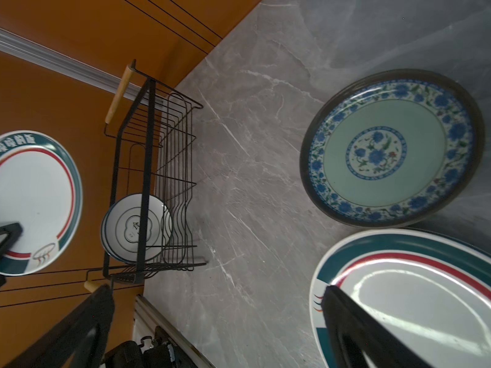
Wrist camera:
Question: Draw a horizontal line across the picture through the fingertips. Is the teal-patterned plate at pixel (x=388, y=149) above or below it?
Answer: In the picture, the teal-patterned plate at pixel (x=388, y=149) is above the fingertips.

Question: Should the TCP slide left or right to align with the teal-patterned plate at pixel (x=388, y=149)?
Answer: I'm going with right.

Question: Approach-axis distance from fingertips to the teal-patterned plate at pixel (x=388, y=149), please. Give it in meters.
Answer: 0.134 meters in the pointing direction.

